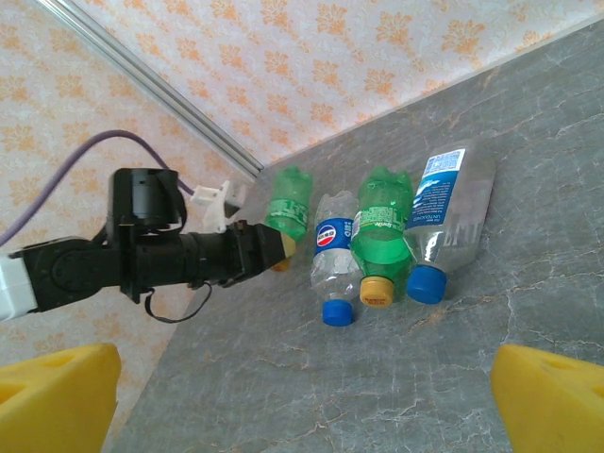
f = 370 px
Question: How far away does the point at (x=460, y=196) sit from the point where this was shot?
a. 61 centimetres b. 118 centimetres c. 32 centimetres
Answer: c. 32 centimetres

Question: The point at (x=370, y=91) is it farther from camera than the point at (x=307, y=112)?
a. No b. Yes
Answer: a. No

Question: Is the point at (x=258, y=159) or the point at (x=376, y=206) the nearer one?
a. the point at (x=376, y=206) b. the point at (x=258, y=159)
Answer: a. the point at (x=376, y=206)

